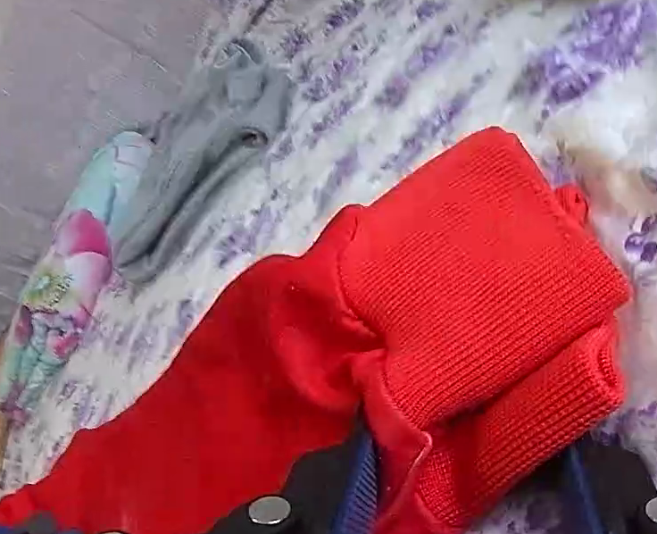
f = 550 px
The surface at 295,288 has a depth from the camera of 14 cm.
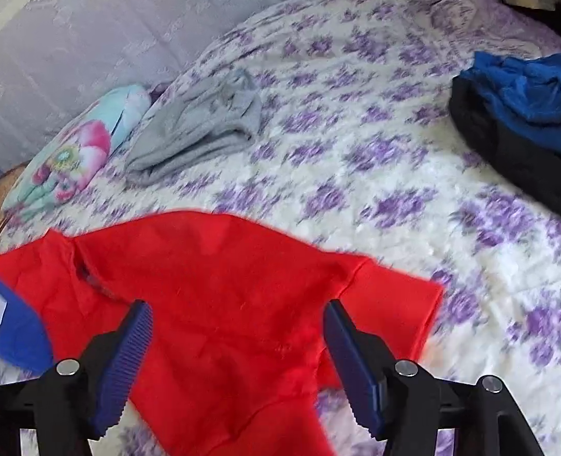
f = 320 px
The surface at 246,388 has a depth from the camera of 17 cm.
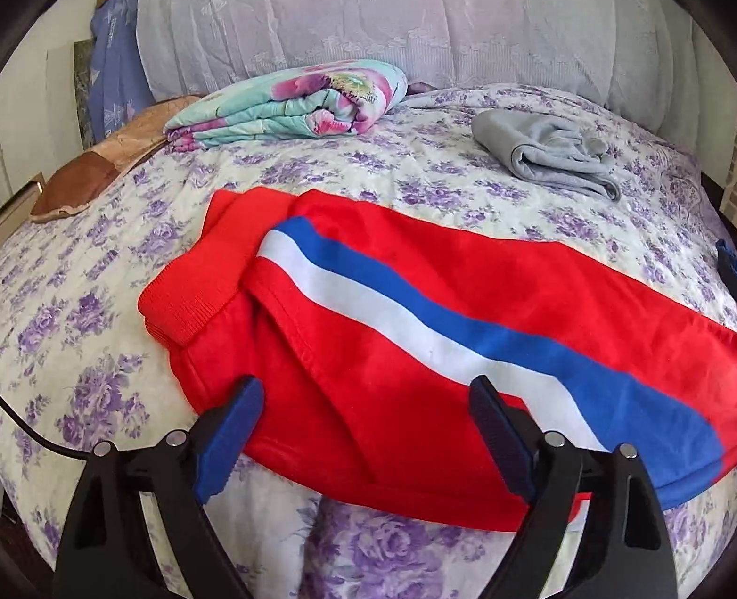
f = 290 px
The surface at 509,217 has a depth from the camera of 25 cm.
